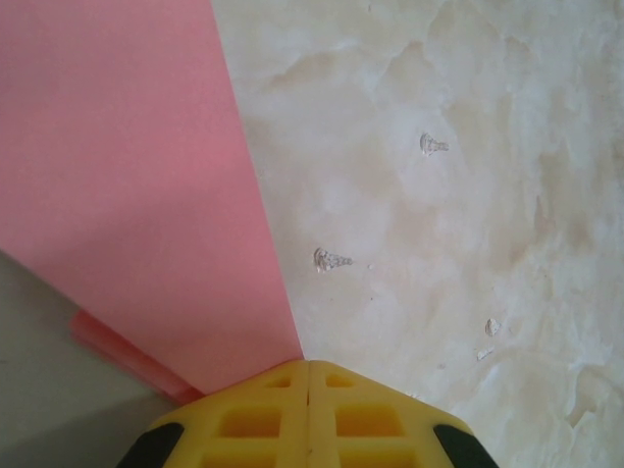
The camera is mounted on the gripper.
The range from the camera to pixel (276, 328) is 0.089 metres.
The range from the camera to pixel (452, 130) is 0.132 metres.
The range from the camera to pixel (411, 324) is 0.120 metres.
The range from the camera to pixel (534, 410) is 0.168 metres.
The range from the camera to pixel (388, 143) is 0.114 metres.
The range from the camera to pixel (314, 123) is 0.098 metres.
